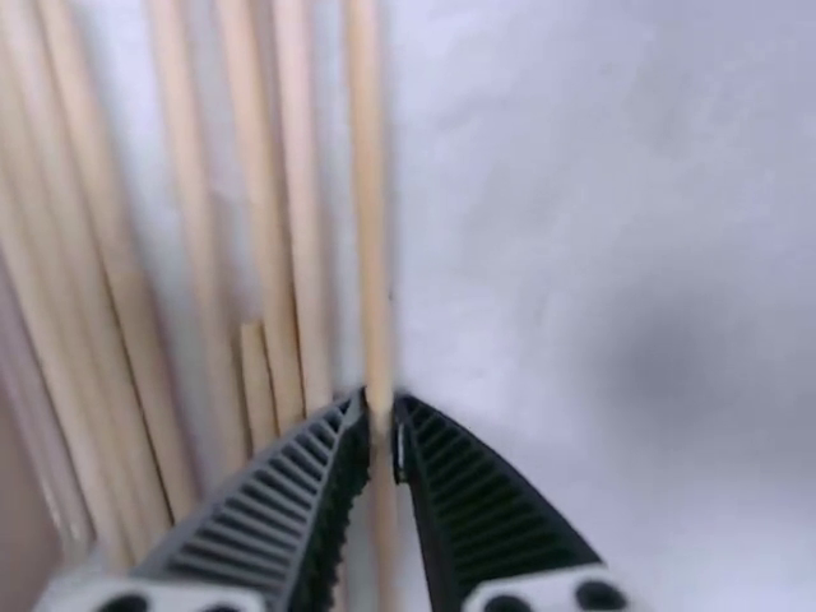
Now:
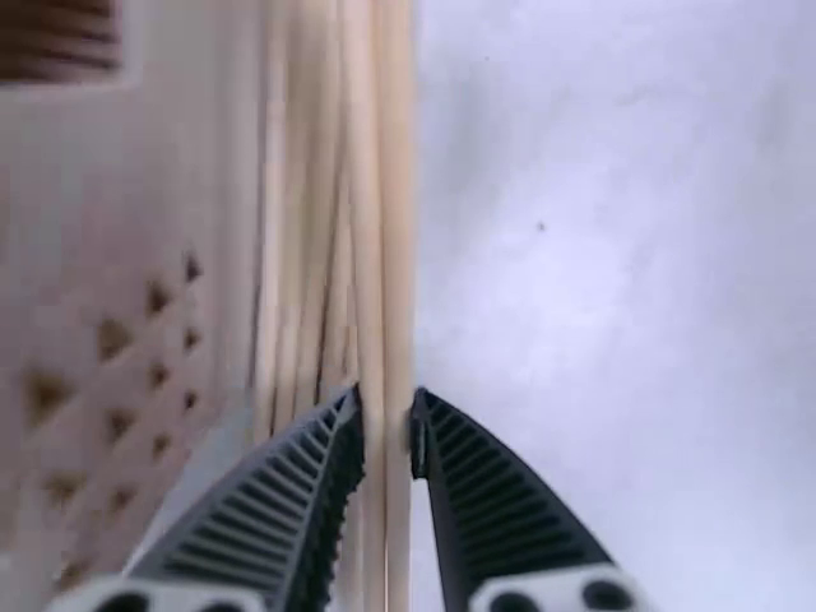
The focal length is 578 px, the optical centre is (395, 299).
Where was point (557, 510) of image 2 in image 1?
on the gripper
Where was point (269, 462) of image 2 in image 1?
on the gripper
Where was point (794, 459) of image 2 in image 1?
[795, 489]
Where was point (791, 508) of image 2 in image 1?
[798, 540]
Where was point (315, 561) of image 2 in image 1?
on the gripper
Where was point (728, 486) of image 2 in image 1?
[717, 528]
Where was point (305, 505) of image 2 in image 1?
on the gripper
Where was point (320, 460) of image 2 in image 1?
on the gripper
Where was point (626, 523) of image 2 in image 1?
hidden
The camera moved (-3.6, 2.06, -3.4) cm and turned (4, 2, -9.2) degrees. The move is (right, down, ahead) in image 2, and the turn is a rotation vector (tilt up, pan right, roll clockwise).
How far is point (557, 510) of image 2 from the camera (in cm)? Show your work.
Same point in image 1: it moves with the camera, so can't triangulate
Depth by eye ~ 9.4 cm
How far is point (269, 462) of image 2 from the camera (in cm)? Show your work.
Same point in image 1: it moves with the camera, so can't triangulate
Depth by eye ~ 10.5 cm
